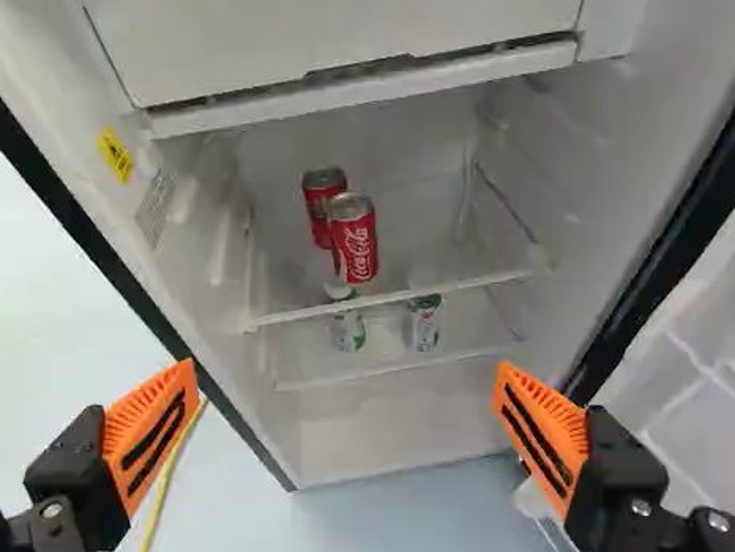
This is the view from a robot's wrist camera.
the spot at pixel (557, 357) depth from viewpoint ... 0.504 m
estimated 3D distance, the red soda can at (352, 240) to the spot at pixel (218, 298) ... 0.162 m
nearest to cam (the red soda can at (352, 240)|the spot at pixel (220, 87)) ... The spot at pixel (220, 87)
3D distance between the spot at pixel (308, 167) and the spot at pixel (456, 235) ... 0.315 m
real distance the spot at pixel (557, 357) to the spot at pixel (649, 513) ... 0.437 m
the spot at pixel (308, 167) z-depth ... 0.618 m
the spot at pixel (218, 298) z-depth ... 0.398 m
